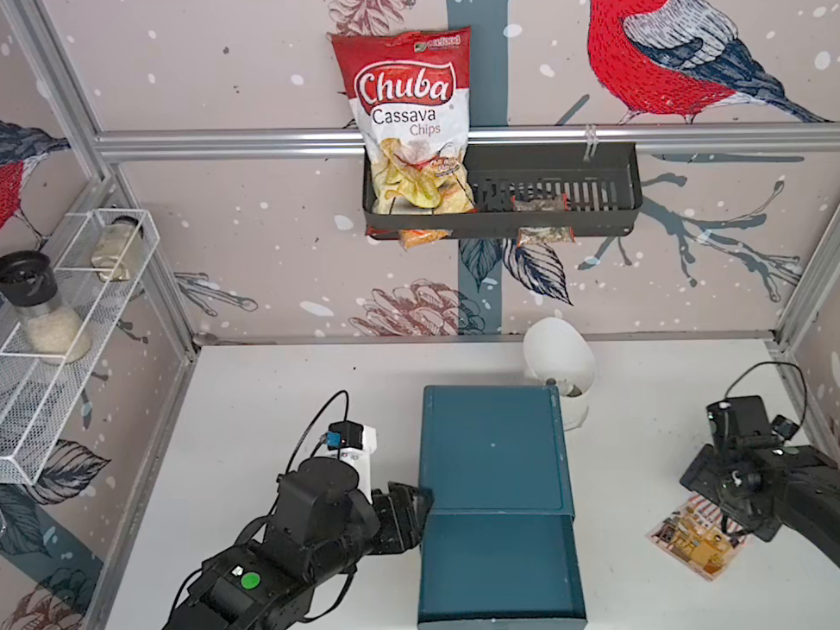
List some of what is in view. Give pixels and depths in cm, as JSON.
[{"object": "red Chuba cassava chips bag", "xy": [410, 92], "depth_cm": 82.4}, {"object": "small jar on shelf", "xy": [114, 258], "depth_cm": 84.3}, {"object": "black-lidded spice jar", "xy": [50, 331], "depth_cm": 74.1}]
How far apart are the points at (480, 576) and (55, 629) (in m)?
0.607
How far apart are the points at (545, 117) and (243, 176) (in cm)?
48.9
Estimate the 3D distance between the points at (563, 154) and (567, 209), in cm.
8.2
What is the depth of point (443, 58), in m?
0.819
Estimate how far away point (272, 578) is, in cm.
53.4
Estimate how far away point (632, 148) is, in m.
0.919
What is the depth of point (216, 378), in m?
1.200
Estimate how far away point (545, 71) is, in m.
0.910
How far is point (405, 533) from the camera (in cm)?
66.0
